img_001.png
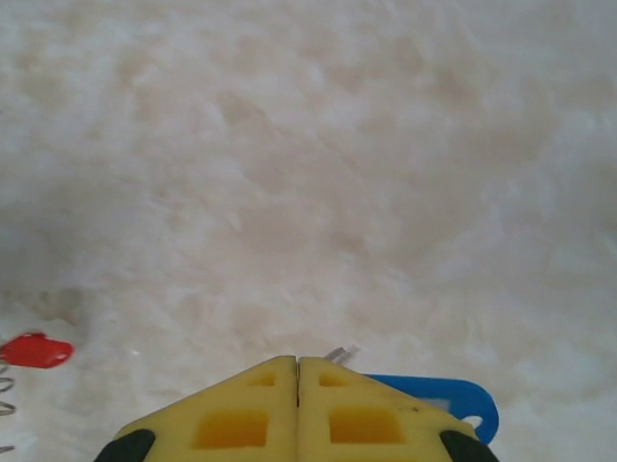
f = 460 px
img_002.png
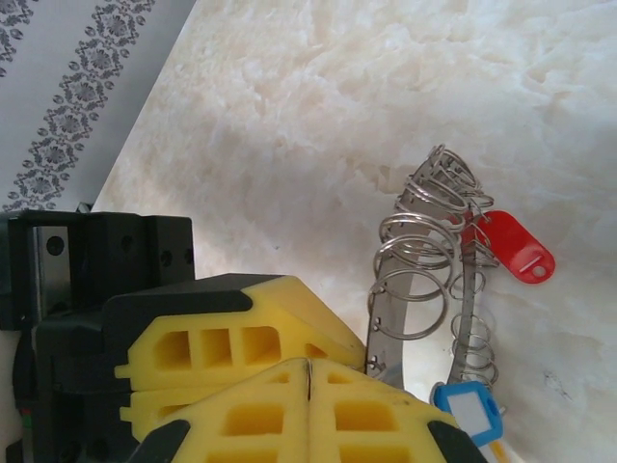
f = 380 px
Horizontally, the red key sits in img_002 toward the right.
